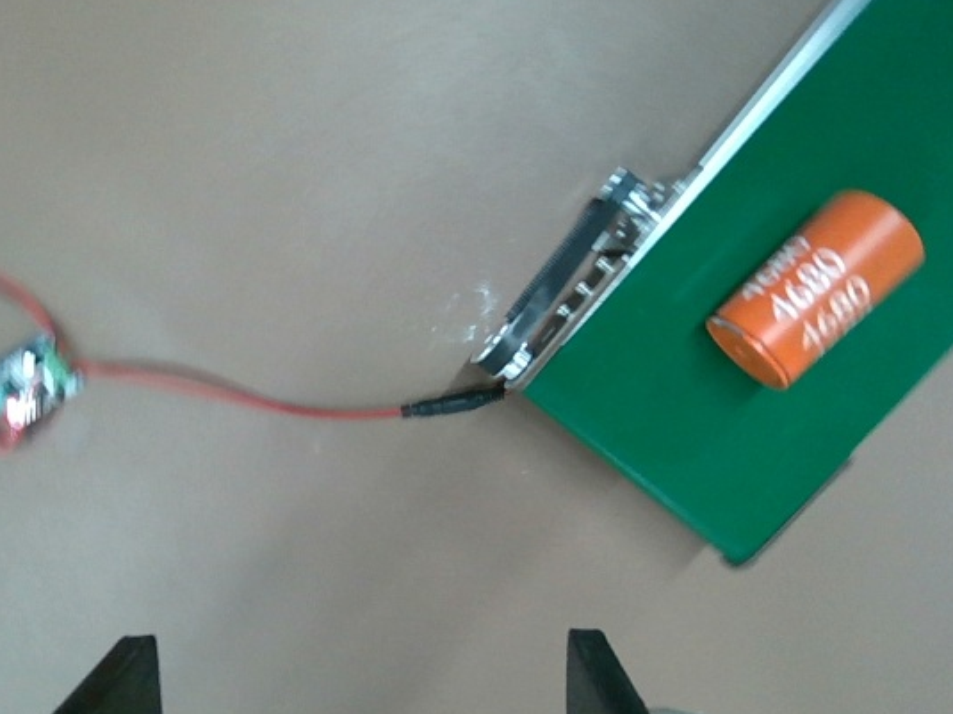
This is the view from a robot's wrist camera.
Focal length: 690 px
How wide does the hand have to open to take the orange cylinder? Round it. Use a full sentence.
The orange cylinder is roughly 2 inches across.
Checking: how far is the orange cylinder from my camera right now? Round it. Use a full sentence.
Measured from the camera, the orange cylinder is 12 inches away.
